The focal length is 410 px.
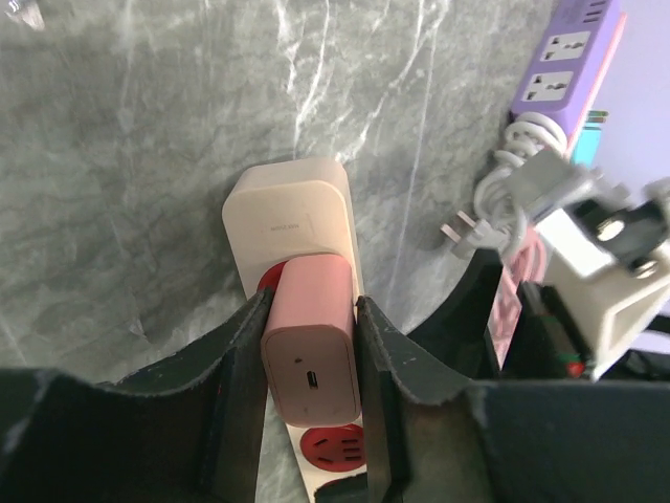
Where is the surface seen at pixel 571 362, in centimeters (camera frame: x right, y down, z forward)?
(8.4, 3.8, 14.3)

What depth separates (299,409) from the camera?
128mm

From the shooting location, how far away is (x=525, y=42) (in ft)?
1.18

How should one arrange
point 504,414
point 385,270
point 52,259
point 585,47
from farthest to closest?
1. point 585,47
2. point 385,270
3. point 52,259
4. point 504,414

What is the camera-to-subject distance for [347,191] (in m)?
0.16

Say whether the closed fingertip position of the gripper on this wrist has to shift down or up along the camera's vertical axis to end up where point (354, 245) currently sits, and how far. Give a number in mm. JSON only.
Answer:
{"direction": "up", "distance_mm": 21}

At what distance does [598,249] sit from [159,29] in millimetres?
167

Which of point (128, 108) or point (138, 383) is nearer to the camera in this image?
point (138, 383)

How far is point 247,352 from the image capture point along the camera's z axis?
0.10 metres

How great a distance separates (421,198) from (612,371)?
15.5 cm

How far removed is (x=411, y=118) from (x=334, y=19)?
3.31 inches

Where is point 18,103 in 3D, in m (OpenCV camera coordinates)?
(-0.088, -0.042, 0.113)

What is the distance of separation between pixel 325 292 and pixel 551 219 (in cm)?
8.4

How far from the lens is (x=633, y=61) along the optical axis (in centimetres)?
50.2

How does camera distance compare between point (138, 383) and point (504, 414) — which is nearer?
point (504, 414)

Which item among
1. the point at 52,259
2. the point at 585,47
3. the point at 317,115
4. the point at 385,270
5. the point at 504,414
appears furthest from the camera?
the point at 585,47

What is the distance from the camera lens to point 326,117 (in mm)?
201

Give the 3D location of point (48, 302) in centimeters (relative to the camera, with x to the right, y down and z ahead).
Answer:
(-9.1, 1.5, 12.9)

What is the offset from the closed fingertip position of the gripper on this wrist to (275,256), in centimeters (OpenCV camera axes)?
(-1.6, -1.7, 0.6)

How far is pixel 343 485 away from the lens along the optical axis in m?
0.18

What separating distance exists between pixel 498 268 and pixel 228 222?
131 mm

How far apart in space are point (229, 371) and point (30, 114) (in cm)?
9.6

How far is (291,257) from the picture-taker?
0.510 ft

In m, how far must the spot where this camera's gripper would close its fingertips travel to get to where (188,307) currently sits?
0.06

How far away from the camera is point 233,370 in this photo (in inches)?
3.48

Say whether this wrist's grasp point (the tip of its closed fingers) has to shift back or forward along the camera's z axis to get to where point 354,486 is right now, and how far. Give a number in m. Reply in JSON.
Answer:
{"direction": "forward", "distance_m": 0.026}
